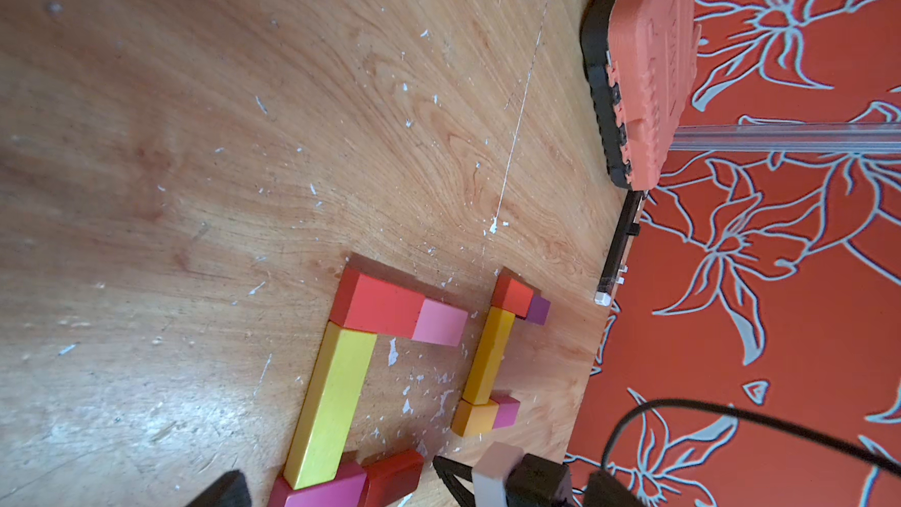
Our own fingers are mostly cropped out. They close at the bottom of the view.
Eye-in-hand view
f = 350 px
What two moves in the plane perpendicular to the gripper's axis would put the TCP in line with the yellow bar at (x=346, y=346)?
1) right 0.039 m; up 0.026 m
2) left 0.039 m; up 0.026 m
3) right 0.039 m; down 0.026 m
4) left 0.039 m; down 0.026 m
4
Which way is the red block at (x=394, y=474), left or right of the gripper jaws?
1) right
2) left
2
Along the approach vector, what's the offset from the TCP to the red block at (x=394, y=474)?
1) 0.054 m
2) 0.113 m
2
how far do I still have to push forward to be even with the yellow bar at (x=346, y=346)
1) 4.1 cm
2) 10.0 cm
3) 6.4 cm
2
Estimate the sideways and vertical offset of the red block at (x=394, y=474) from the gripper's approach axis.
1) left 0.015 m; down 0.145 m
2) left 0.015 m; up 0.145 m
1
